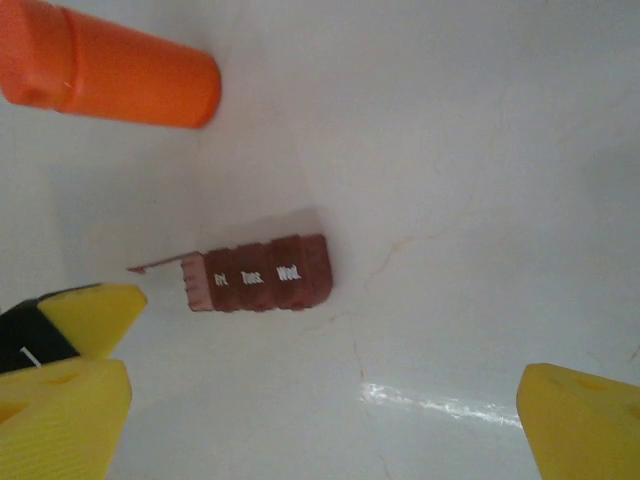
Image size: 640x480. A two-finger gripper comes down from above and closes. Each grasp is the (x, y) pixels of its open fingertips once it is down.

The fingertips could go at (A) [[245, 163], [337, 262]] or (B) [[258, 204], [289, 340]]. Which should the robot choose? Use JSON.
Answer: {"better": "B", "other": "slips"}

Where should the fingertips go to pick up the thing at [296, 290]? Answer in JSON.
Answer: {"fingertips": [[249, 225], [266, 321]]}

